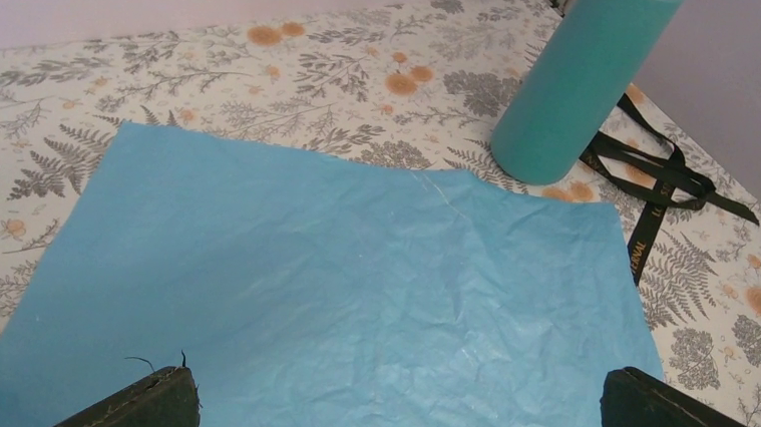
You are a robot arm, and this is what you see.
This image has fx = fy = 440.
Query: How distant is the blue paper located at (398,308) from the gripper fingertips?
Result: From the end effector fingertips to the blue paper located at (398,308) it is 28.5 cm.
